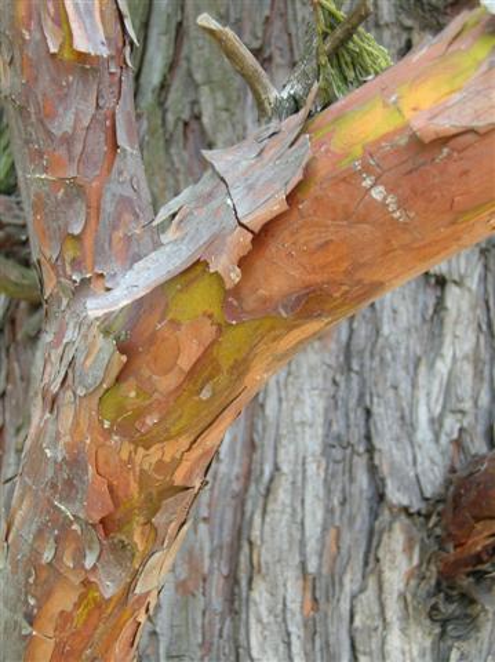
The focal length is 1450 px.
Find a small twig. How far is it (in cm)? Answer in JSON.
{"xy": [243, 64], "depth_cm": 67.0}
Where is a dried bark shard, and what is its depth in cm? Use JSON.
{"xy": [219, 211], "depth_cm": 65.1}
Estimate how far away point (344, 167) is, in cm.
61.4
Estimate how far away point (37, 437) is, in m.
0.725
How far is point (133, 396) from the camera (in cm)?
68.0
